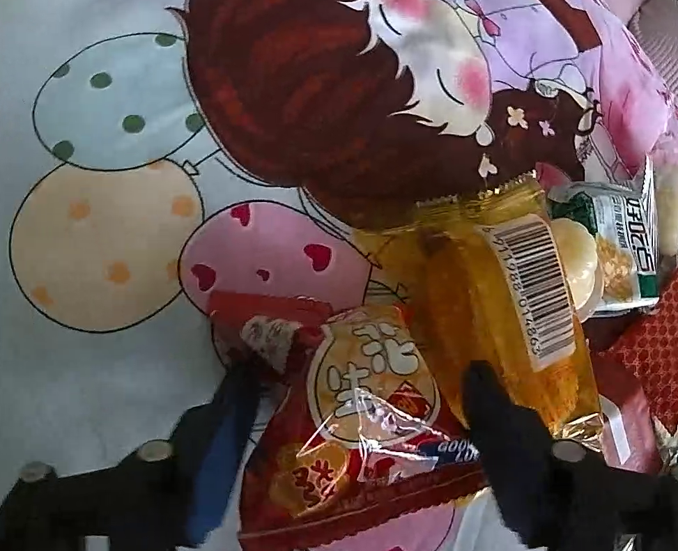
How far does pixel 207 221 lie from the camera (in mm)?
132

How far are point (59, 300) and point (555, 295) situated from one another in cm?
15.5

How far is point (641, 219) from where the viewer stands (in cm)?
18.3

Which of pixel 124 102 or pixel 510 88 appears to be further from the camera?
pixel 510 88

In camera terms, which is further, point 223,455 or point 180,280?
point 180,280

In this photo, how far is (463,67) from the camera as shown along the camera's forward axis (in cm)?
18.5

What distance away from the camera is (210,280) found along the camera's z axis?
0.130m

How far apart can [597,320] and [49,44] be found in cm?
27.5

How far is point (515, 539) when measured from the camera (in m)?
0.148

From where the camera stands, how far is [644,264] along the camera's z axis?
0.176 metres

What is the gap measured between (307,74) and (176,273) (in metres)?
0.090

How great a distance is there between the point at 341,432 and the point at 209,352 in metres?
0.056

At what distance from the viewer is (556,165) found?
200mm

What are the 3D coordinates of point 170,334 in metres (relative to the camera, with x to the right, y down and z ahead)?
(-0.052, 0.018, 0.124)

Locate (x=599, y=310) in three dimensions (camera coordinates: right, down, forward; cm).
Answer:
(11.9, 1.7, 17.0)

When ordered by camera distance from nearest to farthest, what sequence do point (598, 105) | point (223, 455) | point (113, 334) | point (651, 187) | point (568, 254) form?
point (223, 455), point (113, 334), point (568, 254), point (651, 187), point (598, 105)

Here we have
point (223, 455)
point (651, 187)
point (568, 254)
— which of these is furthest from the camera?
point (651, 187)

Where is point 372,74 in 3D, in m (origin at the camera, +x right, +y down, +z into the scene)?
(0.014, -0.085, 0.167)

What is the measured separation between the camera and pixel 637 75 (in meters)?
0.268

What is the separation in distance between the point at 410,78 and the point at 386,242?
7.9 cm

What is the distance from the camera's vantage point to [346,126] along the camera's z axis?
158 millimetres

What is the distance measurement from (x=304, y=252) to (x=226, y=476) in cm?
8.0

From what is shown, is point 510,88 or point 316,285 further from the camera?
point 510,88
